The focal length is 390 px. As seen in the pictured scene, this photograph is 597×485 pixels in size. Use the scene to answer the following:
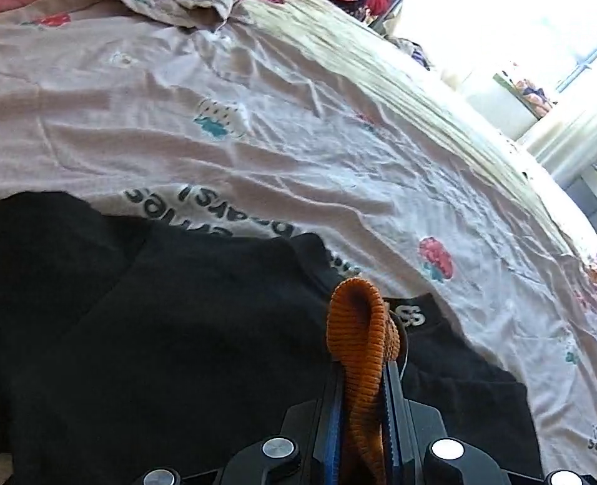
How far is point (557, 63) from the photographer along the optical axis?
240.2 cm

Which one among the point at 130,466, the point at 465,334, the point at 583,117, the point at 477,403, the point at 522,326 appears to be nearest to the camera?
the point at 130,466

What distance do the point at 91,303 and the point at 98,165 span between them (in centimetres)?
12.8

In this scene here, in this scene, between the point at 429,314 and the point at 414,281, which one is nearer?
the point at 429,314

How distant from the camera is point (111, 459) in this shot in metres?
0.13

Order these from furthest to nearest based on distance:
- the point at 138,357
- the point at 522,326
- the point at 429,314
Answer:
the point at 522,326
the point at 429,314
the point at 138,357

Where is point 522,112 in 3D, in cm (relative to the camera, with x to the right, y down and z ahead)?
(165.3, -104.9, 246.8)

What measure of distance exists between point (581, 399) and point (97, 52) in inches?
30.05

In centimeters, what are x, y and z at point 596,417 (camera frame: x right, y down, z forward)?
(43.3, 25.2, 39.6)

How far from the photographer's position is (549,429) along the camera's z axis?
0.33 m

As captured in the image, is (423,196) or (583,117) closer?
(423,196)

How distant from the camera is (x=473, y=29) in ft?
7.60

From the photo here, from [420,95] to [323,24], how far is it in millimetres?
374

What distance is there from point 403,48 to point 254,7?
5.343 feet

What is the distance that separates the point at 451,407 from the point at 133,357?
23.7 centimetres

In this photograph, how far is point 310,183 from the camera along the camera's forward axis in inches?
14.58

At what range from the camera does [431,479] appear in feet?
0.21

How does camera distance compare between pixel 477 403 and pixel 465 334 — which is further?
pixel 465 334

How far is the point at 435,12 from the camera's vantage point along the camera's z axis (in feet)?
7.51

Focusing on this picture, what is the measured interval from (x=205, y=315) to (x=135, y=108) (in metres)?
0.22

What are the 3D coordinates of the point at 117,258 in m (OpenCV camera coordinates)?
(-0.109, 0.007, 0.212)

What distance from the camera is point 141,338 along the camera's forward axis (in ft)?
0.61

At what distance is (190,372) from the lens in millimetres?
190
